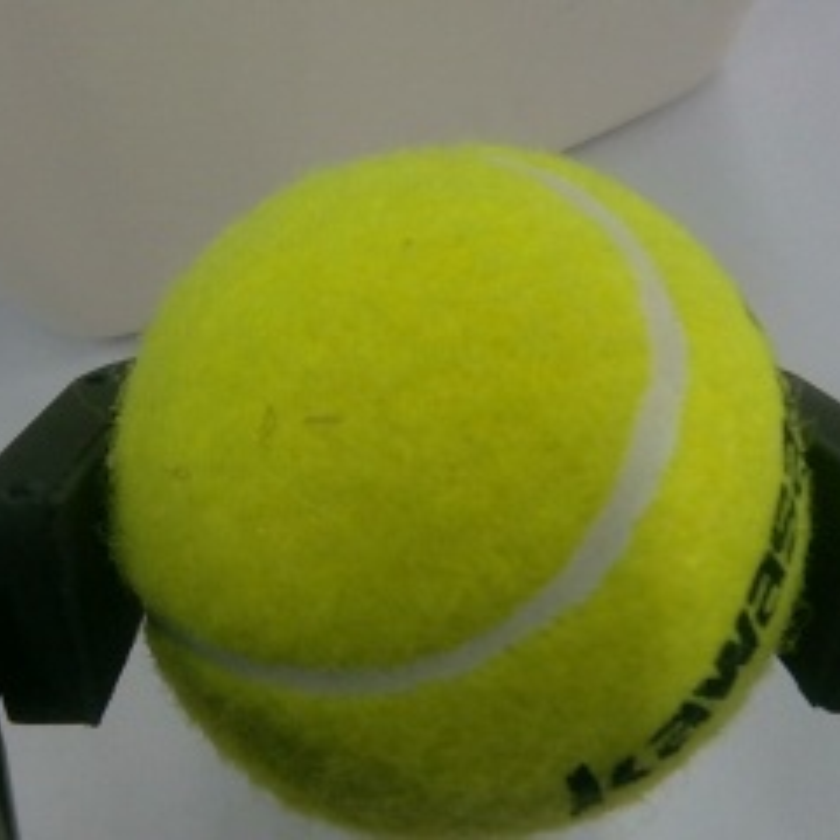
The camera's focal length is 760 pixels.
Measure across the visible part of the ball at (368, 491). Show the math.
True span ~ 6.7 cm
Opposite edges: (113, 491), (806, 491)
Span in the image = 806 - 113 = 693 px
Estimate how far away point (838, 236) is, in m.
0.231
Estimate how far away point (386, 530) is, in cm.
6.3
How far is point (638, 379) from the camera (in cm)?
6.3
